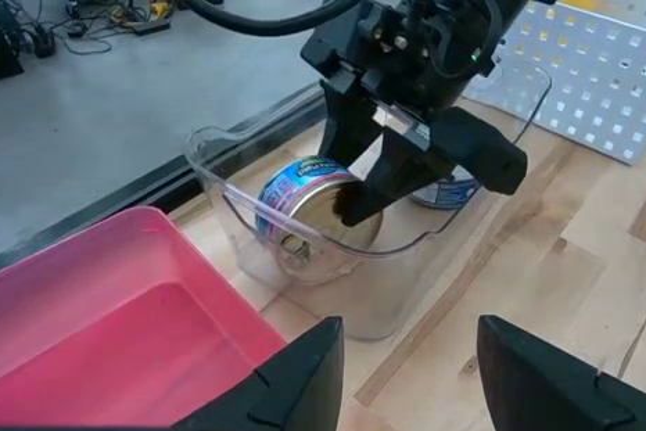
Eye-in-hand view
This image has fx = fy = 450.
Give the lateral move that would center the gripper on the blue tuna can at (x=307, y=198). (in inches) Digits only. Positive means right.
-2.0
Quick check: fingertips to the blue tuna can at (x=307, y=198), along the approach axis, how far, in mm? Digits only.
180
